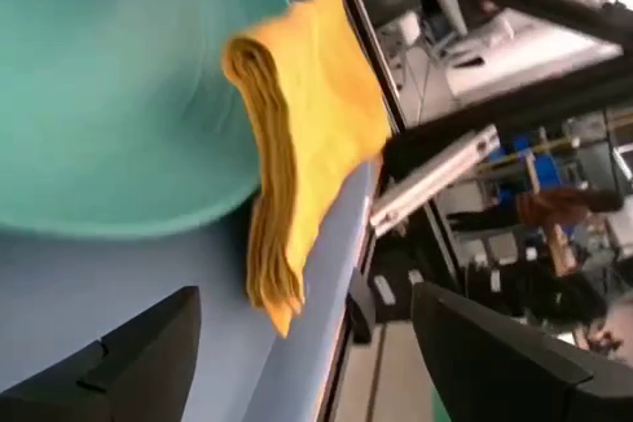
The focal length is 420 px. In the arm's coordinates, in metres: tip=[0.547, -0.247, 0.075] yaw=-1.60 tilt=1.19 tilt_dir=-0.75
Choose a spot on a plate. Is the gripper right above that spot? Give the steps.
Plate: at (47, 117)
Where the gripper would land: (137, 323)
Gap right in the image ≈ -0.046 m
Gap up in the image ≈ 0.054 m
Image right, in the arm's axes = (cos(yaw), sin(yaw)) = (cos(-1.60), sin(-1.60)) = (-0.029, -1.000)
Image up, in the arm's axes = (-sin(yaw), cos(yaw)) = (1.000, -0.029)
Move = gap right × image right + gap up × image up = -0.046 × (-0.029, -1.000) + 0.054 × (1.000, -0.029) = (0.055, 0.044) m
Target = tip + move = (0.547, -0.247) + (0.055, 0.044) = (0.602, -0.203) m
Distance to move = √(0.055² + 0.044²) = 0.070 m
Lined up (within 0.02 m)? 0.070 ≥ 0.02, so no
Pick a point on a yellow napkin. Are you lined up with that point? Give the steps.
Yellow napkin: at (297, 69)
Where the gripper would land: (137, 323)
Gap right in the image ≈ 0.013 m
Gap up in the image ≈ 0.093 m
Image right, in the arm's axes = (cos(yaw), sin(yaw)) = (cos(-1.60), sin(-1.60)) = (-0.029, -1.000)
Image up, in the arm's axes = (-sin(yaw), cos(yaw)) = (1.000, -0.029)
Move = gap right × image right + gap up × image up = 0.013 × (-0.029, -1.000) + 0.093 × (1.000, -0.029) = (0.093, -0.016) m
Target = tip + move = (0.547, -0.247) + (0.093, -0.016) = (0.640, -0.263) m
Distance to move = √(0.093² + (-0.016)²) = 0.094 m
Lined up (within 0.02 m)? 0.094 ≥ 0.02, so no
